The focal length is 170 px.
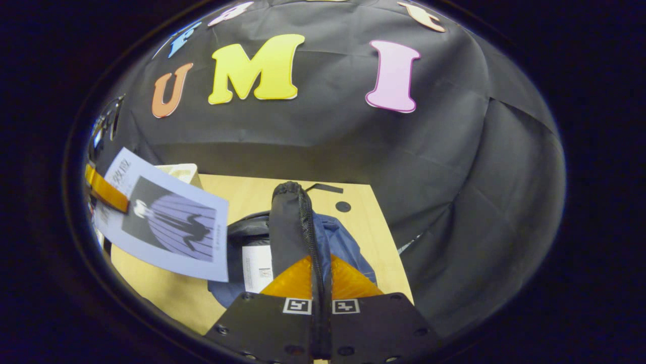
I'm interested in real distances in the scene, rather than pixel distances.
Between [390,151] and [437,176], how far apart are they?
238 mm

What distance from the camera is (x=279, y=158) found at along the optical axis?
59.6 cm

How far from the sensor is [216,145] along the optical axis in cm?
55.1

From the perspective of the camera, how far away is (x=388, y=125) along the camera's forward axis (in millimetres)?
471

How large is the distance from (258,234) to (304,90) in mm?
495

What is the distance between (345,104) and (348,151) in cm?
18.9

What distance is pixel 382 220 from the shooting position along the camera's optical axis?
53.4 cm

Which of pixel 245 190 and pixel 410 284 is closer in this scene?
pixel 245 190

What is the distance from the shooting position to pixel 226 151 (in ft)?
1.883

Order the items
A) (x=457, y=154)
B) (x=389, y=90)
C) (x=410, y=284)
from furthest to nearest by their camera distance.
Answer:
(x=410, y=284), (x=457, y=154), (x=389, y=90)

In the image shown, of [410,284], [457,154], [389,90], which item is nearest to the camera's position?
[389,90]

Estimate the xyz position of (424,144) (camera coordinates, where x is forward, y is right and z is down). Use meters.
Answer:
(0.488, 0.377, -0.219)

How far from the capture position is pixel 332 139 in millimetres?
531

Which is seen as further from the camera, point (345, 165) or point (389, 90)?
point (345, 165)

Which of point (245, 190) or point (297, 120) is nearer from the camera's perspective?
point (297, 120)

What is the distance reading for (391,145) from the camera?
52.4 centimetres

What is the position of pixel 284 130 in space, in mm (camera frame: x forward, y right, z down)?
(517, -121, -262)

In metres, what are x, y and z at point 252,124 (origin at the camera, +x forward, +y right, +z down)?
(0.503, -0.240, -0.296)

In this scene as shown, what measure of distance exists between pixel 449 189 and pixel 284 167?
71.0 cm

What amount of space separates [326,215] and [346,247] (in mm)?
137

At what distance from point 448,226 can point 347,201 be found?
50.3 centimetres

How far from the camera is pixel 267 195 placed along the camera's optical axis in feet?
1.957

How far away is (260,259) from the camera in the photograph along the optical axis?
342 mm
